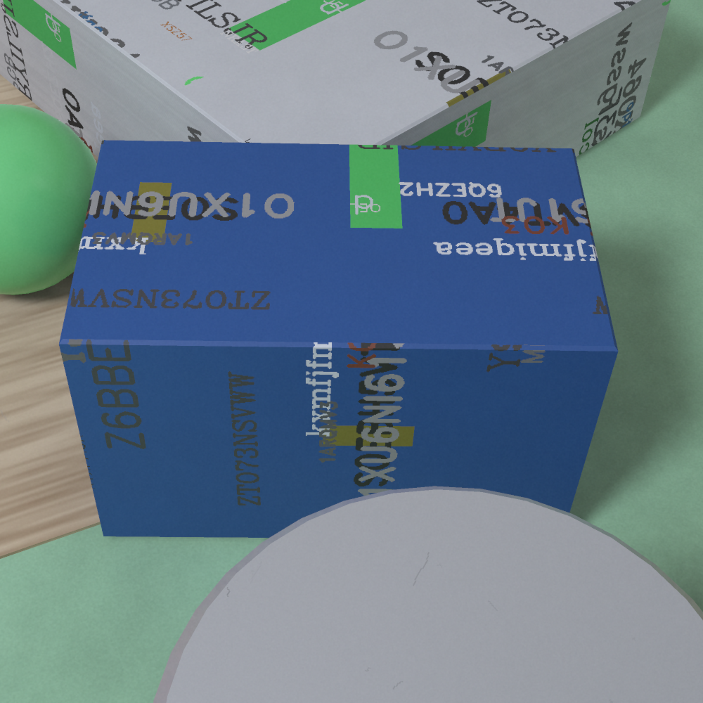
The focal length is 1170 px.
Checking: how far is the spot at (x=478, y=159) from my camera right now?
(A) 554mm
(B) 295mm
B

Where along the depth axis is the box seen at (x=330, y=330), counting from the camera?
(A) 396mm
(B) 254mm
B

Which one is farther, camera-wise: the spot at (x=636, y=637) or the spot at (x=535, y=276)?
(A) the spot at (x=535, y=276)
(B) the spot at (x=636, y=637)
A

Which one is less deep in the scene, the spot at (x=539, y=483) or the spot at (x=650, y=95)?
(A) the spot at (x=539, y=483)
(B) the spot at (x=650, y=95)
A

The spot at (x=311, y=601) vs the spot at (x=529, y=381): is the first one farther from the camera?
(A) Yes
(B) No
B

